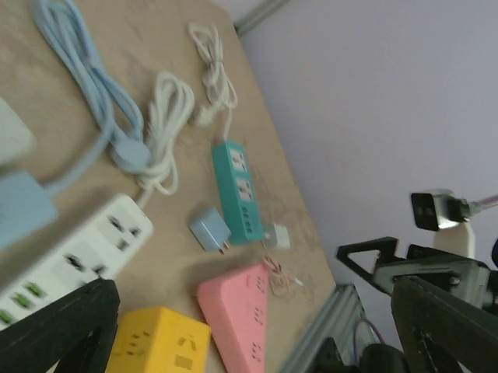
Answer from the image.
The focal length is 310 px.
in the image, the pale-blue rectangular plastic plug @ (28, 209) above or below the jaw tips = above
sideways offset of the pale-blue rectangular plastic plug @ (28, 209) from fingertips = 167 mm to the left
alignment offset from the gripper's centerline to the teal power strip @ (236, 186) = 25 mm to the left and 122 mm down
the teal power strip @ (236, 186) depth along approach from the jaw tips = 337 mm
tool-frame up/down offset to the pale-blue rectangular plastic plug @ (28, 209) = 39 mm down
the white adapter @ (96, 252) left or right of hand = left
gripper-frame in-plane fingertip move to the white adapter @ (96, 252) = 130 mm to the left and 85 mm down
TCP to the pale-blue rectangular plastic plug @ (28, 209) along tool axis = 121 mm
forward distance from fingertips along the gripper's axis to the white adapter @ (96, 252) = 130 mm
